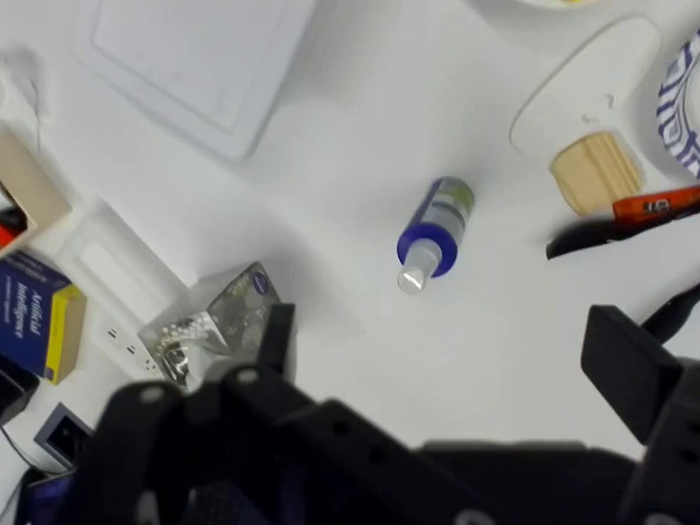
Q1. Point (x=84, y=402) closer than 400 mm to the lens? Return JSON.
A1. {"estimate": false}

Q2. which one closer to camera, the bottle or point (x=14, y=370)? Return JSON.
A2. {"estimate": "bottle"}

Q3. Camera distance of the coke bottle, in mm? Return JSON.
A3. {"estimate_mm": null}

